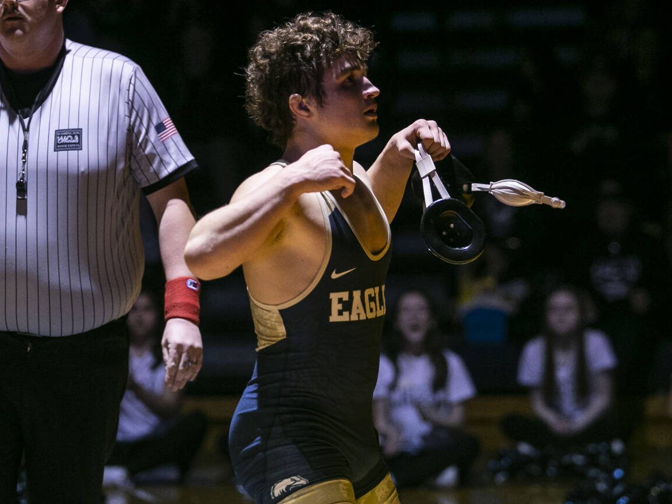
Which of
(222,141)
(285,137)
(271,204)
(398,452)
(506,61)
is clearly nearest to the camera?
(271,204)

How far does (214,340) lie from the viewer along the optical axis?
539 inches

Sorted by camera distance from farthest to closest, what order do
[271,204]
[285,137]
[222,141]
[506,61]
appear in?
[506,61] > [222,141] > [285,137] > [271,204]

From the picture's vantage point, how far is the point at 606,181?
13034 mm

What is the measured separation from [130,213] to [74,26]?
26.7ft

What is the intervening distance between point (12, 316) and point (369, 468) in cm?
95

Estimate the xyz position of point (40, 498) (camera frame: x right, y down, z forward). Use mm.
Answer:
(-726, 607, 4912)

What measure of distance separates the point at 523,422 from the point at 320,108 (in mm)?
7016

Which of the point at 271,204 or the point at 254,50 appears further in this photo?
the point at 254,50

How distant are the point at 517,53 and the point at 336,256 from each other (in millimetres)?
11938

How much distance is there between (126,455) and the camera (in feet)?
37.5

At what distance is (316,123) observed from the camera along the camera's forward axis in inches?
191

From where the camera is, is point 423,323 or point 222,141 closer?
point 423,323

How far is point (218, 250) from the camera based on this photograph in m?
4.28

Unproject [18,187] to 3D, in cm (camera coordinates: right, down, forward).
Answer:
(-78, -16, 488)

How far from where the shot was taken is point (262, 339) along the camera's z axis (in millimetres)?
4755

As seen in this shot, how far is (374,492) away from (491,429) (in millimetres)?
7965

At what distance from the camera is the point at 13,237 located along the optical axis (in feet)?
16.0

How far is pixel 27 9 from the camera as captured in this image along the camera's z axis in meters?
4.99

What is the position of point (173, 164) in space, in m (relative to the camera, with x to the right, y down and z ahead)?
(-0.42, -0.23, 5.20)

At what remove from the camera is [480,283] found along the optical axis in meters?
13.1

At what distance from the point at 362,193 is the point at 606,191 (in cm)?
808

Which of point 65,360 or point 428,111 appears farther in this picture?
point 428,111
